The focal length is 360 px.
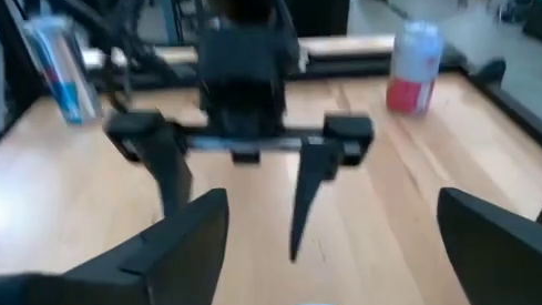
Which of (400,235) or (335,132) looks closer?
(335,132)

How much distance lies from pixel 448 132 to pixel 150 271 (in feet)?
1.599

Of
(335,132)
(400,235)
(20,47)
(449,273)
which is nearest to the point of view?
(335,132)

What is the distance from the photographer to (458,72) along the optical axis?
2.004 feet

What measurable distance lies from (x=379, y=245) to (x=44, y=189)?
14.49 inches

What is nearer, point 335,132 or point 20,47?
point 335,132

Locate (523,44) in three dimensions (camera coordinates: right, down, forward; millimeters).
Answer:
(2152, -916, 2850)

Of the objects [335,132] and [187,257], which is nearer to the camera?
[187,257]

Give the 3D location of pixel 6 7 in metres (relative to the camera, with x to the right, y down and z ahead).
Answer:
(-0.368, -0.203, 0.517)

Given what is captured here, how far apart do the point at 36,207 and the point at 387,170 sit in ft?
1.274

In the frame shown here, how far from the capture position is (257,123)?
9.70 inches

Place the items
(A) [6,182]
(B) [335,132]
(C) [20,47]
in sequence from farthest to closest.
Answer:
(C) [20,47], (A) [6,182], (B) [335,132]

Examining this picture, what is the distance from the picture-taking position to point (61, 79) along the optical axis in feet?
1.605

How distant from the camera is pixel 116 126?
0.234m

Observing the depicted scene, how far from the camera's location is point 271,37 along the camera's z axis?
0.670 feet

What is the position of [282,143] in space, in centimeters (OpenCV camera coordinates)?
(0.8, -0.6, 25.2)

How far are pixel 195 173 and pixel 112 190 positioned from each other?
0.299 feet

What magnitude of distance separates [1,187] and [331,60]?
50.5 cm

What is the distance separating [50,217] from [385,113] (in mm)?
432

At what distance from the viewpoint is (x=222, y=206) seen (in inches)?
3.86

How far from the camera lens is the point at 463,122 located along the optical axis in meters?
0.488

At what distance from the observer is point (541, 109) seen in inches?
81.04

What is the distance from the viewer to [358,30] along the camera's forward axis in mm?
3158
